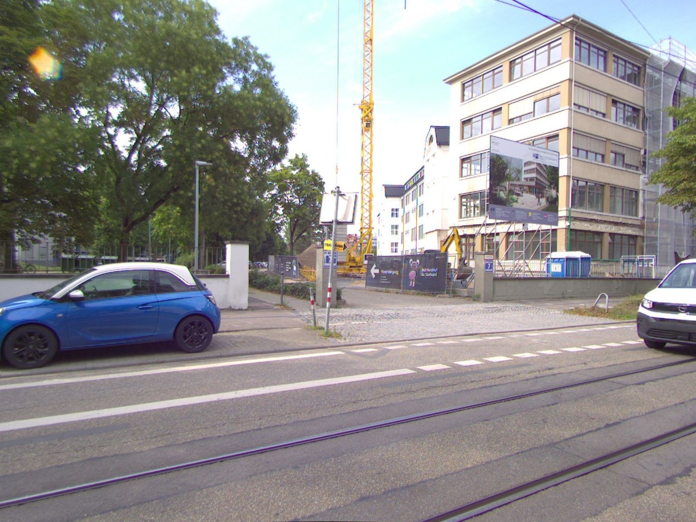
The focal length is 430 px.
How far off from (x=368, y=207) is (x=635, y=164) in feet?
85.4

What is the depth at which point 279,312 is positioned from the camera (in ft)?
37.9

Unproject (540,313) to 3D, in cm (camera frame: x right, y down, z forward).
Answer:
(627, 165, 1430)

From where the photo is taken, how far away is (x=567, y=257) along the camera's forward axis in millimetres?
23228

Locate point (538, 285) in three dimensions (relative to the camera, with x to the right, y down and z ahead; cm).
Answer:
(866, 108, 1997)

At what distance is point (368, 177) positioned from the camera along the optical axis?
42.8 m

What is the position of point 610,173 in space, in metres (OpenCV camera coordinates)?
(23.79, -7.63, 40.17)

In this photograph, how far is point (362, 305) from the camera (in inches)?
550

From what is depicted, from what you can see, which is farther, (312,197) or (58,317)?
(312,197)

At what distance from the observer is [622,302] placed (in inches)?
686

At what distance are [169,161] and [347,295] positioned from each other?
8.51 meters

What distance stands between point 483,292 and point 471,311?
4052mm

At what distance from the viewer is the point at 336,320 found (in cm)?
1078

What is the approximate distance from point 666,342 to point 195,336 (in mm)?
9291

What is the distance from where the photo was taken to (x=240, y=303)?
1235 centimetres

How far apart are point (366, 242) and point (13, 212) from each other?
3059 centimetres

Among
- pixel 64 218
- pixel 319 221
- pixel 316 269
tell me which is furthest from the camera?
pixel 64 218

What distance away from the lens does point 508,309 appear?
1478cm

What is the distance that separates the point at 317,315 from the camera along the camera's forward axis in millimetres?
11342

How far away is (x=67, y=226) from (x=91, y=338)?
12755 millimetres

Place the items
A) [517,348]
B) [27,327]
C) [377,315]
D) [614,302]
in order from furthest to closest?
[614,302] → [377,315] → [517,348] → [27,327]

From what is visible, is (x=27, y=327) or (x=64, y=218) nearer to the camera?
(x=27, y=327)

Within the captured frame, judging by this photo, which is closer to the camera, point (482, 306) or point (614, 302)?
point (482, 306)
